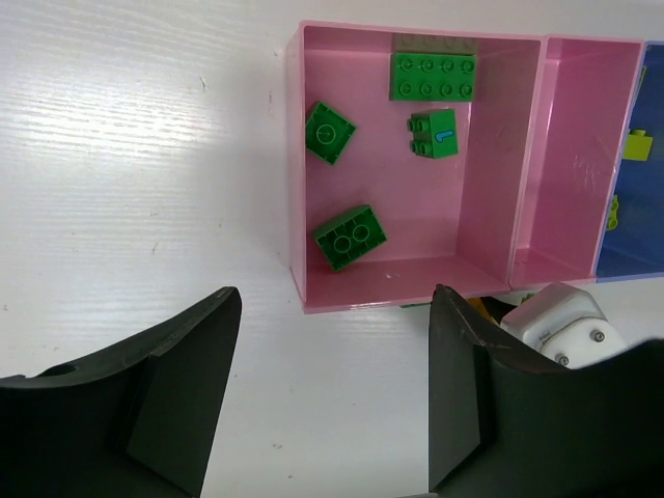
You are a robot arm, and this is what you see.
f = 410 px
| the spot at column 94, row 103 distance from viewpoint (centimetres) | 26 |
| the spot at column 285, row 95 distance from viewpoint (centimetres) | 29 |
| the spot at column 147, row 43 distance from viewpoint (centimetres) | 26 |
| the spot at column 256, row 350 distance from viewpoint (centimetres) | 34 |
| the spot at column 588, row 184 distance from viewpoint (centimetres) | 30 |
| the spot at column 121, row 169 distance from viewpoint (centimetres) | 28 |
